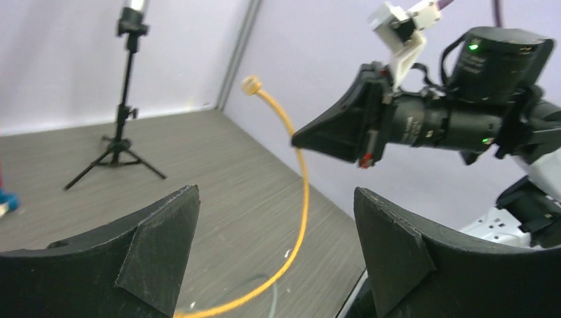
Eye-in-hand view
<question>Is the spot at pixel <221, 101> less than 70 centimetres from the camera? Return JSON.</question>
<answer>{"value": false}</answer>
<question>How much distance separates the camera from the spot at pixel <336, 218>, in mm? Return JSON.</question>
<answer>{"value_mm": 798}</answer>
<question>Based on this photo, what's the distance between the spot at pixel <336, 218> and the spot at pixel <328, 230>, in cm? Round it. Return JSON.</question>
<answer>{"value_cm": 7}</answer>
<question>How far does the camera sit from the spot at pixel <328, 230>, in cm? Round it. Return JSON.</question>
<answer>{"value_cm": 74}</answer>
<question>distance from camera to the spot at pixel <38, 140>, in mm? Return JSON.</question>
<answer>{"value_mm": 594}</answer>
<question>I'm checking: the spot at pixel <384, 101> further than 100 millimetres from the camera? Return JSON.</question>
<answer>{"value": true}</answer>
